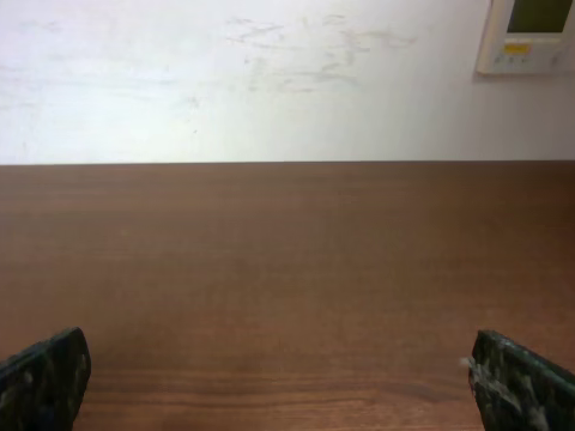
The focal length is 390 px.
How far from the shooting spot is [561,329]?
0.330 metres

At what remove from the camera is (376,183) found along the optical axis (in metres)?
0.567

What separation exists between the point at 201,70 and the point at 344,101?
0.699 feet

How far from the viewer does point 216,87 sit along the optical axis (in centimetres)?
56.3

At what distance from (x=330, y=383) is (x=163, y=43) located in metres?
0.480

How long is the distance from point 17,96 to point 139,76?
182mm

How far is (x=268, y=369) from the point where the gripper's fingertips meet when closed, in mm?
211

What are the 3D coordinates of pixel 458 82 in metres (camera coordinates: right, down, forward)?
(0.254, -0.199, 0.579)

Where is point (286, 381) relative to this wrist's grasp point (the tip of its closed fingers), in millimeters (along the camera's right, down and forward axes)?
(1, 86, 187)

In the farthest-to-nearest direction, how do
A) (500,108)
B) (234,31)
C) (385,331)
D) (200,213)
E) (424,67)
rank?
(500,108)
(424,67)
(234,31)
(200,213)
(385,331)

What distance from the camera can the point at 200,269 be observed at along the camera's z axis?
38.9cm

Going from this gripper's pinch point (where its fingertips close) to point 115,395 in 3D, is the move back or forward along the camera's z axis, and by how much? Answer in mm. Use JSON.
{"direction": "forward", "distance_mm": 173}

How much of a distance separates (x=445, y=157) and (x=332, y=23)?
0.282 metres

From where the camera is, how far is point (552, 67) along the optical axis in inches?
22.27

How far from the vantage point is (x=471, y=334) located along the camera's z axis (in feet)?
1.062

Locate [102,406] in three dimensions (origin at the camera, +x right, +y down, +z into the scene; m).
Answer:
(-0.126, 0.130, 0.261)

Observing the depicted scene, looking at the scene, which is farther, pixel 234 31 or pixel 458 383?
pixel 234 31

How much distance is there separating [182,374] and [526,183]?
54.5cm

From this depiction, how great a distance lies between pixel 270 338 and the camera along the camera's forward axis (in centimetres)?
31.6

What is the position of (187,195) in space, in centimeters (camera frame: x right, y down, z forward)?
(-13.5, -2.7, 52.3)

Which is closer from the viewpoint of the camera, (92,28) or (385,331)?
(385,331)

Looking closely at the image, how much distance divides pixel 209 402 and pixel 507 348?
232mm

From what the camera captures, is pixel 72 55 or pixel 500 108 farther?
pixel 500 108

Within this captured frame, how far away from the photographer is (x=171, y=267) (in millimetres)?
392

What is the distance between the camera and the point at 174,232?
0.447 meters

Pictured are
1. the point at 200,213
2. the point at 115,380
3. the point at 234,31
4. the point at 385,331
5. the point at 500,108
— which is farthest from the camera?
the point at 500,108

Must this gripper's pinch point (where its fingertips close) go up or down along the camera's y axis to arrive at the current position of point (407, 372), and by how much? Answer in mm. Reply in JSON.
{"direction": "down", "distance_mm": 83}
